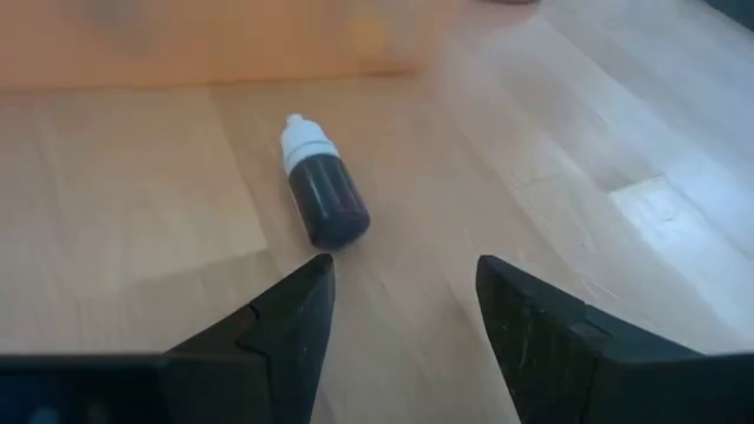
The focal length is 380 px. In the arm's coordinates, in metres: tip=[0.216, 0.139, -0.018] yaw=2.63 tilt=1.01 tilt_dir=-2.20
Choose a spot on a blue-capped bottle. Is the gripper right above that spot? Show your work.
Blue-capped bottle: pixel (333, 212)
Spot straight below the gripper: (414, 276)
Error right in the picture: about -0.025 m
Error up in the picture: about 0.008 m
Picture right, in the arm's axes = (cos(yaw), sin(yaw)) = (cos(2.63), sin(2.63)) = (-0.872, 0.490)
Picture up, in the arm's axes = (-sin(yaw), cos(yaw)) = (-0.490, -0.872)
Move = error right * picture right + error up * picture up = -0.025 * (-0.872, 0.490) + 0.008 * (-0.490, -0.872) = (0.018, -0.019) m
Goal = tip + move = (0.216, 0.139) + (0.018, -0.019) = (0.234, 0.120) m
Distance to move = sqrt(0.018^2 + (-0.019)^2) = 0.026 m
Lined up (within 0.02 m)? 0.026 >= 0.02, so no
